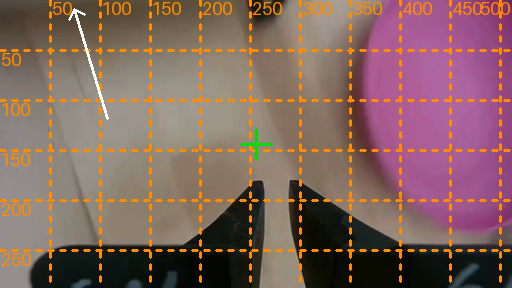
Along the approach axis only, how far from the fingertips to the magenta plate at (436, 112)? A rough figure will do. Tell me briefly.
About 12 cm.
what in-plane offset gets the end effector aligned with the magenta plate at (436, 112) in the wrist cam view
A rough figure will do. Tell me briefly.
14 cm to the right and 1 cm up should do it.
